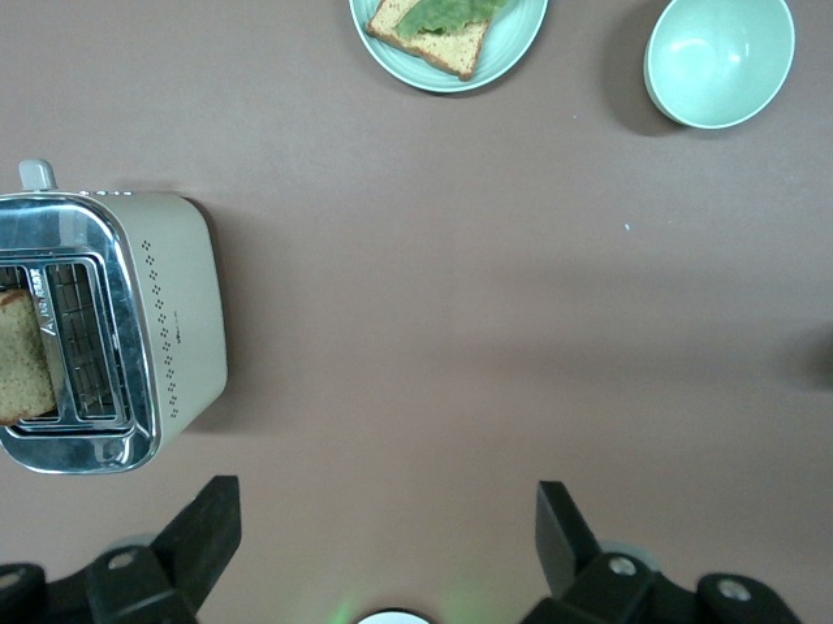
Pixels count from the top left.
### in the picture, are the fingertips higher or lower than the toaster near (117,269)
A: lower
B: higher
A

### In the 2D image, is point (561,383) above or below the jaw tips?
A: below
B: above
B

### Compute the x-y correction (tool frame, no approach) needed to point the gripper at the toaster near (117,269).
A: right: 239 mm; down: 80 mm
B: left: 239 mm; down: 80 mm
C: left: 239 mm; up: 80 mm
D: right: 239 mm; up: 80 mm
C

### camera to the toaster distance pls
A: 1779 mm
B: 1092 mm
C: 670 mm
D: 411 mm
D

